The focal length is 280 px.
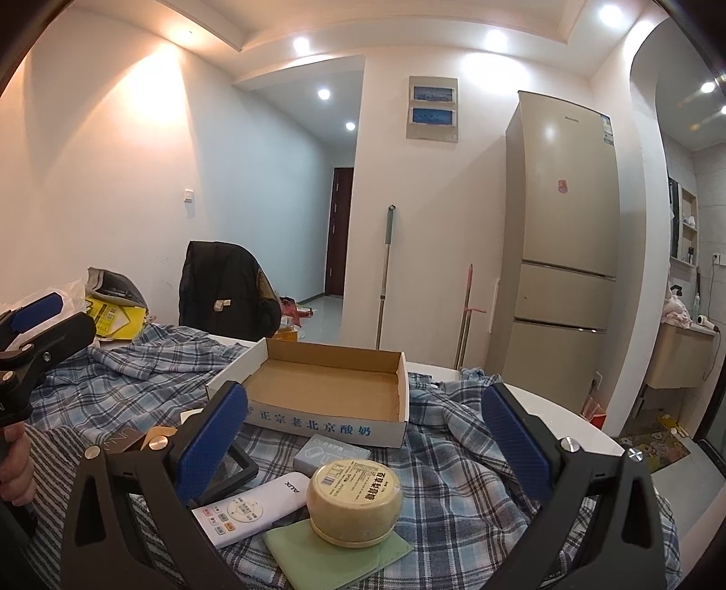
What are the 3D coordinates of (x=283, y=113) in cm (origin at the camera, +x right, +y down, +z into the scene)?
(-93.6, -227.7, 268.2)

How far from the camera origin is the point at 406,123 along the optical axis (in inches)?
58.84

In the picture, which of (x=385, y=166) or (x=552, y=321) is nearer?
(x=552, y=321)

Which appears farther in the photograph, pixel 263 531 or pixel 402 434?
pixel 402 434

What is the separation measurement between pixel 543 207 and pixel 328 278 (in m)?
3.980

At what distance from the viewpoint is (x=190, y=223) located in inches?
72.44

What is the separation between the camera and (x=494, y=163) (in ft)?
4.570

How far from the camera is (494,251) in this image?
58.75 inches

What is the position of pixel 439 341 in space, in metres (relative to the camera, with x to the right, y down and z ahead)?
(0.476, 0.233, 1.669)

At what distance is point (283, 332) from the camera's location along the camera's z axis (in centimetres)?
235.4

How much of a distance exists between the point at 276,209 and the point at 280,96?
1.337 metres

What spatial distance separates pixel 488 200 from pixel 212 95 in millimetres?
2327

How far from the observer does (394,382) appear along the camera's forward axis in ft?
1.400

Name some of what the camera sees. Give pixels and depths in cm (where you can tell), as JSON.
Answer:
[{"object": "green card", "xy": [338, 556]}, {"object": "round cream tin", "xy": [354, 502], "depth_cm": 15.2}, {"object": "white remote", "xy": [254, 506], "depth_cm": 16.8}, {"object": "grey small box", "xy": [330, 454], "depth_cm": 24.6}, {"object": "open shallow cardboard box", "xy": [331, 386], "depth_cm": 40.7}]

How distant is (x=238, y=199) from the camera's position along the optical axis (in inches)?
92.37

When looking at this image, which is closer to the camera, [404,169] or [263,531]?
[263,531]

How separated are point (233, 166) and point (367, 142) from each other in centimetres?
137.8

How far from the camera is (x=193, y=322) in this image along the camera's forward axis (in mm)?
1433
